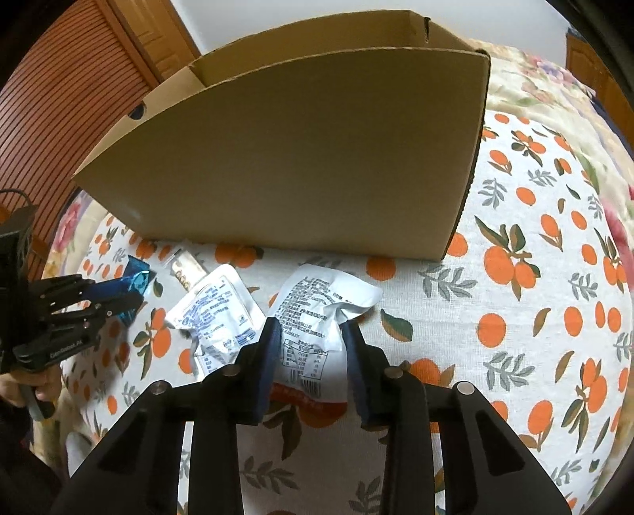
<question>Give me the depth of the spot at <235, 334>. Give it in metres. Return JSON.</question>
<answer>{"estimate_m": 0.138}</answer>
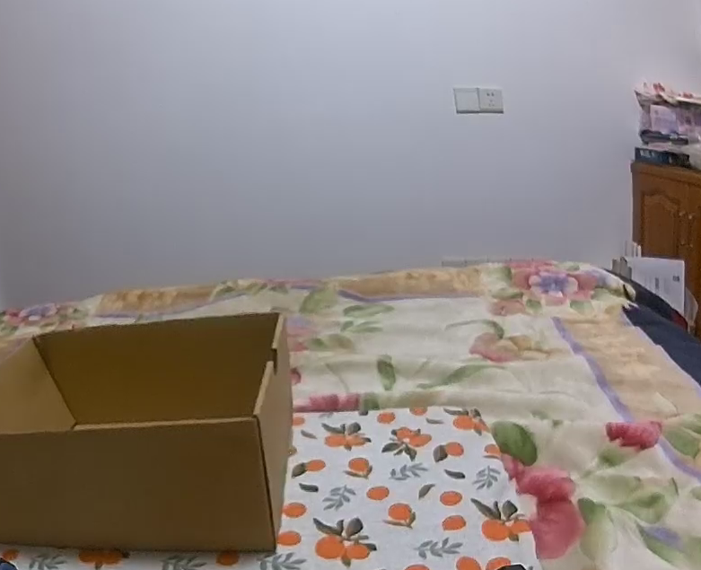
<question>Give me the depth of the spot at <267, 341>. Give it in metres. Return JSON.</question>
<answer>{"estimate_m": 0.591}</answer>
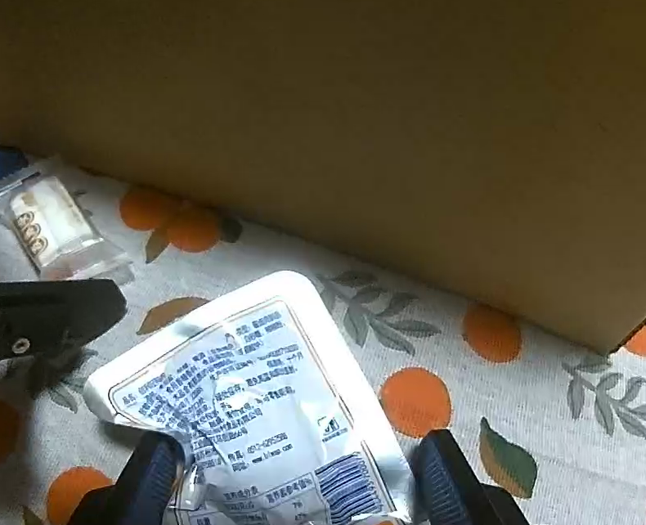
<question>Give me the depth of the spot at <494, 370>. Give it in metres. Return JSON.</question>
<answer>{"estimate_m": 0.137}</answer>
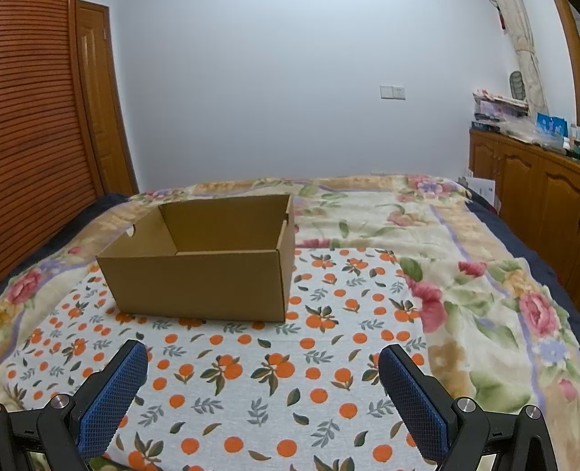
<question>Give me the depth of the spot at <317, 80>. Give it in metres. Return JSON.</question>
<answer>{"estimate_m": 1.636}</answer>
